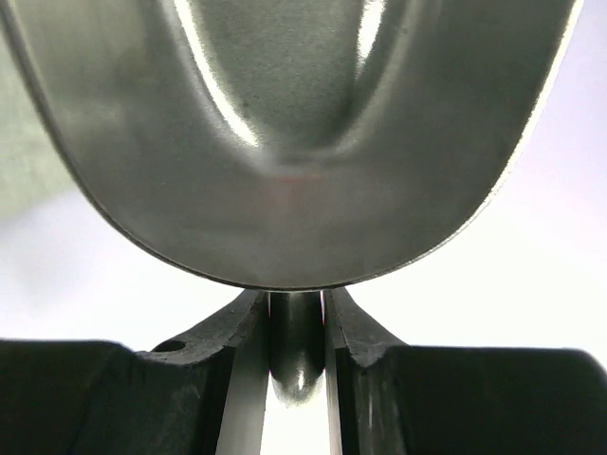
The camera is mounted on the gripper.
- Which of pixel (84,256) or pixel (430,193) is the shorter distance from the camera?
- pixel (430,193)
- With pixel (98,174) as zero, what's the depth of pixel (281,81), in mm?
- 32 mm
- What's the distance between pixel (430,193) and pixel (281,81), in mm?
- 55 mm
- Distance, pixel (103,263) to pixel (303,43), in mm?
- 491 mm
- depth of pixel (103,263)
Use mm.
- 498 mm
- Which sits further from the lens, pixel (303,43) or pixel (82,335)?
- pixel (82,335)
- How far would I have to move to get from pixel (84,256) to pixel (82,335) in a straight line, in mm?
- 103 mm
